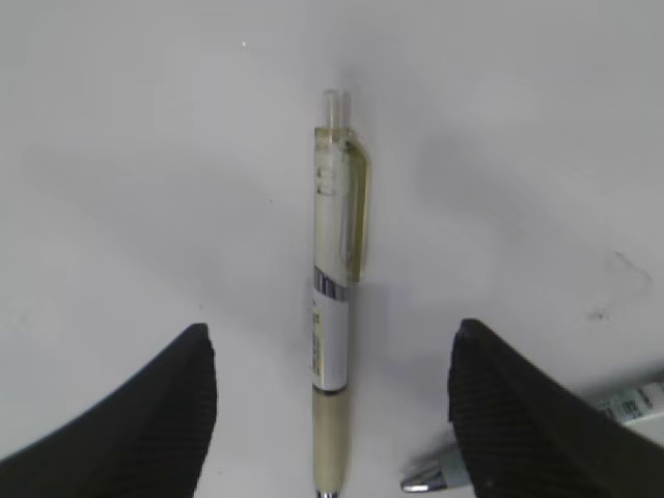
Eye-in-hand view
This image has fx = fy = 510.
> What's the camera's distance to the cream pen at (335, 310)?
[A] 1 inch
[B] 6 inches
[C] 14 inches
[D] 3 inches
[B]
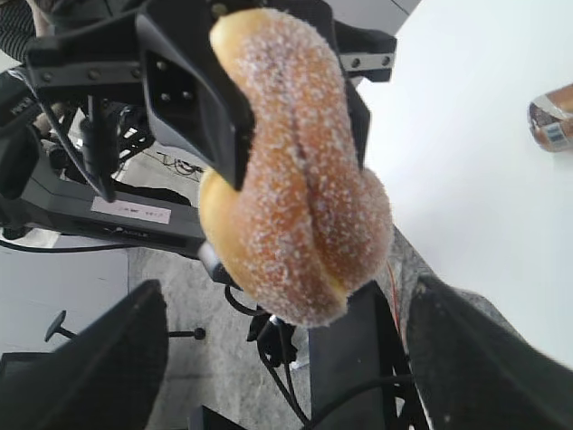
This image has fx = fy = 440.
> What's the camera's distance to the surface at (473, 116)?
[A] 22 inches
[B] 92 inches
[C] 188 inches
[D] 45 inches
[A]
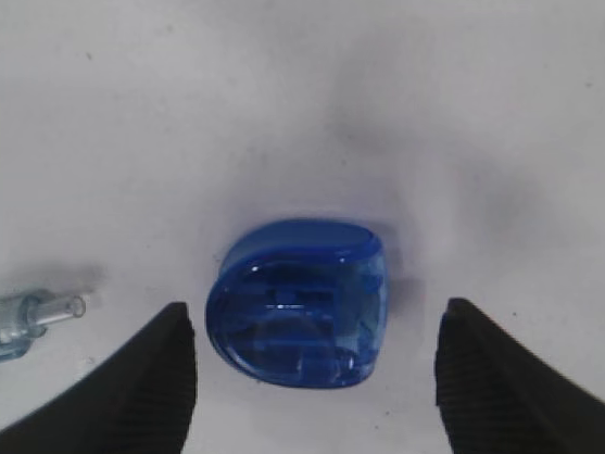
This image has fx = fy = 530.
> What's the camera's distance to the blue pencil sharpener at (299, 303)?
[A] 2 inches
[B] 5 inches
[B]
